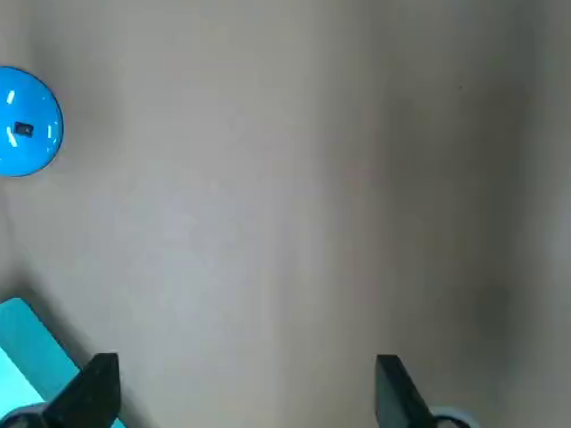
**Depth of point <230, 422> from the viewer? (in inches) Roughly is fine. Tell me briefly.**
In this image, the depth of point <230, 422> is roughly 25 inches.

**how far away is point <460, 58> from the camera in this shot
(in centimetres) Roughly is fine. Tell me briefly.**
Measured from the camera, point <460, 58> is 57 centimetres away.

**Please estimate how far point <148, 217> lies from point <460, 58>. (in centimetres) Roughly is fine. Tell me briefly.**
Going straight from point <148, 217> to point <460, 58> covers 46 centimetres.

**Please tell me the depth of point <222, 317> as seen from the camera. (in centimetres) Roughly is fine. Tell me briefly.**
The estimated depth of point <222, 317> from the camera is 62 centimetres.

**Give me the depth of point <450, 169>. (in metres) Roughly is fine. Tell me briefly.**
In this image, the depth of point <450, 169> is roughly 0.59 metres.

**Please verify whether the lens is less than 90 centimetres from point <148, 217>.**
yes

